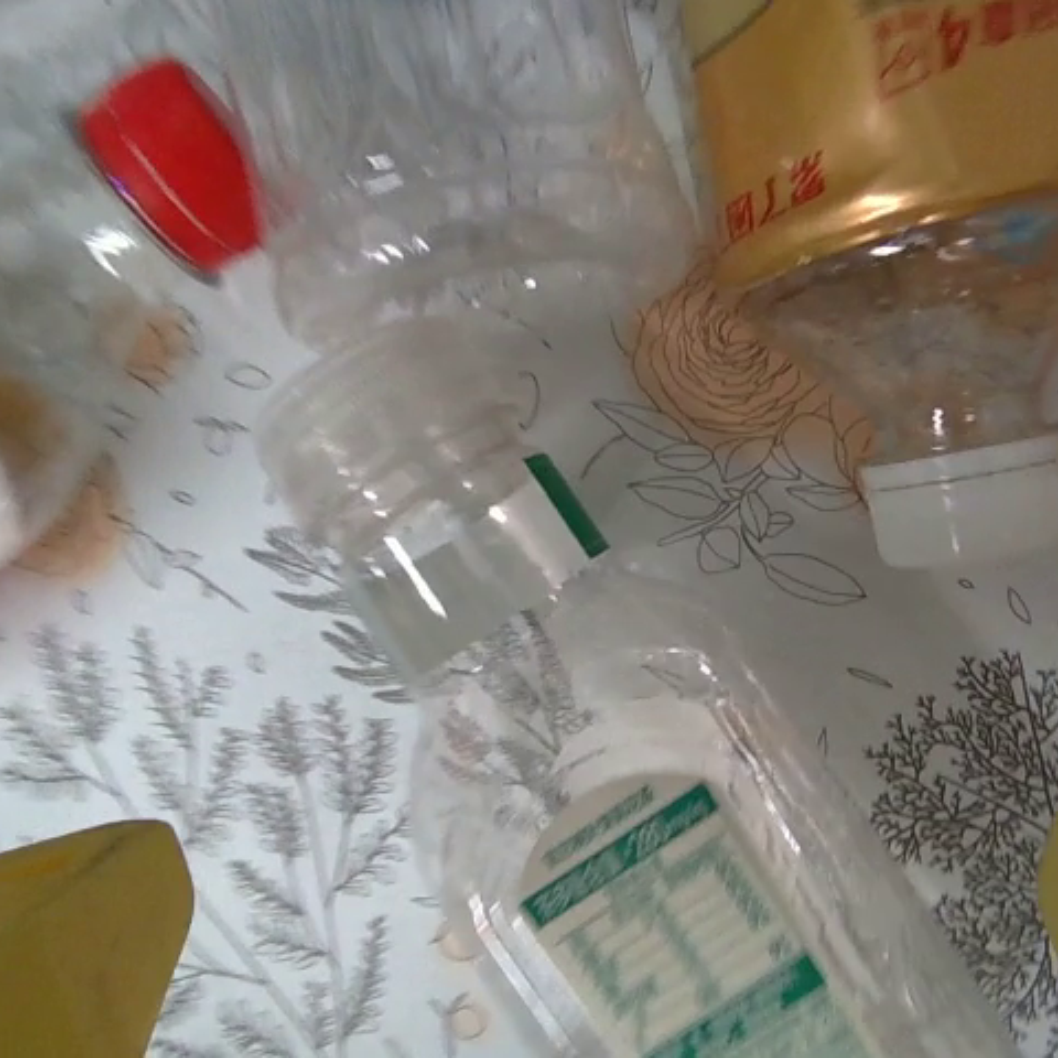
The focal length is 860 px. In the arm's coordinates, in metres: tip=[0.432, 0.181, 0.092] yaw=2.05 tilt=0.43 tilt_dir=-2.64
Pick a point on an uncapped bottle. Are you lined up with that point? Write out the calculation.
Uncapped bottle: pixel (642, 884)
Going straight down, the gripper lands at: (613, 803)
Offset right in the picture ≈ 0.003 m
Offset up in the picture ≈ -0.011 m
Picture right, in the arm's axes = (cos(yaw), sin(yaw)) = (cos(2.05), sin(2.05)) = (-0.461, 0.887)
Picture up, in the arm's axes = (-sin(yaw), cos(yaw)) = (-0.887, -0.461)
Move = offset right × picture right + offset up × picture up = 0.003 × (-0.461, 0.887) + (-0.011) × (-0.887, -0.461) = (0.008, 0.008) m
New position = tip + move = (0.432, 0.181) + (0.008, 0.008) = (0.440, 0.189) m
Distance to move = √(0.008² + 0.008²) = 0.011 m
Lined up (within 0.02 m)? 0.011 < 0.02, so yes
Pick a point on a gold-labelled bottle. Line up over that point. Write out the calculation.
Gold-labelled bottle: pixel (918, 199)
Going straight down, the gripper lands at: (613, 803)
Offset right in the picture ≈ 0.038 m
Offset up in the picture ≈ 0.075 m
Picture right, in the arm's axes = (cos(yaw), sin(yaw)) = (cos(2.05), sin(2.05)) = (-0.461, 0.887)
Picture up, in the arm's axes = (-sin(yaw), cos(yaw)) = (-0.887, -0.461)
Move = offset right × picture right + offset up × picture up = 0.038 × (-0.461, 0.887) + 0.075 × (-0.887, -0.461) = (-0.084, -0.001) m
New position = tip + move = (0.432, 0.181) + (-0.084, -0.001) = (0.348, 0.180) m
Distance to move = √((-0.084)² + (-0.001)²) = 0.084 m
Lined up before the move (within 0.02 m)? 0.084 ≥ 0.02, so no
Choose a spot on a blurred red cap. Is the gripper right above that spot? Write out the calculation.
Blurred red cap: pixel (168, 144)
Going straight down, the gripper lands at: (613, 803)
Offset right in the picture ≈ -0.064 m
Offset up in the picture ≈ 0.092 m
Picture right, in the arm's axes = (cos(yaw), sin(yaw)) = (cos(2.05), sin(2.05)) = (-0.461, 0.887)
Picture up, in the arm's axes = (-sin(yaw), cos(yaw)) = (-0.887, -0.461)
Move = offset right × picture right + offset up × picture up = -0.064 × (-0.461, 0.887) + 0.092 × (-0.887, -0.461) = (-0.052, -0.099) m
New position = tip + move = (0.432, 0.181) + (-0.052, -0.099) = (0.380, 0.082) m
Distance to move = √((-0.052)² + (-0.099)²) = 0.112 m
Lined up (within 0.02 m)? 0.112 ≥ 0.02, so no
